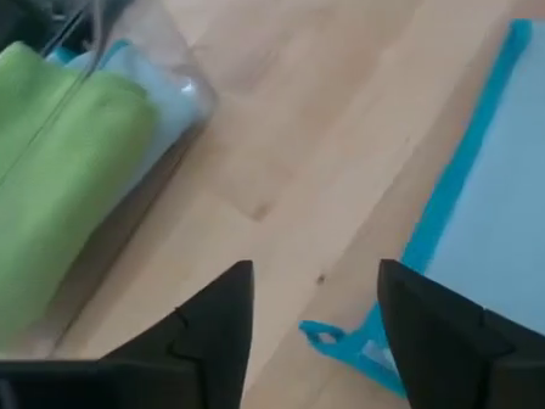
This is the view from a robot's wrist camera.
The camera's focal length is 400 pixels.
1. Checking: how far is the spot at pixel (347, 12) from my camera right now, in cm? Number only.
24.6
2. Checking: how far is the spot at pixel (240, 65) from my camera right now, in cm? Number only.
26.5
3. Checking: how far is the spot at pixel (453, 73) from my camera right now, in cm? Number only.
19.9
4. Checking: how far is the spot at pixel (541, 40) from my camera right now, in cm? Number only.
18.8
5. Checking: how far is the spot at pixel (403, 315) from my camera right now, in cm? Number only.
8.6
6. Checking: how far is the spot at pixel (496, 52) from my camera right now, in cm? Number only.
19.5
7. From the camera, how far is the spot at pixel (15, 357), in cm? Number only.
22.7
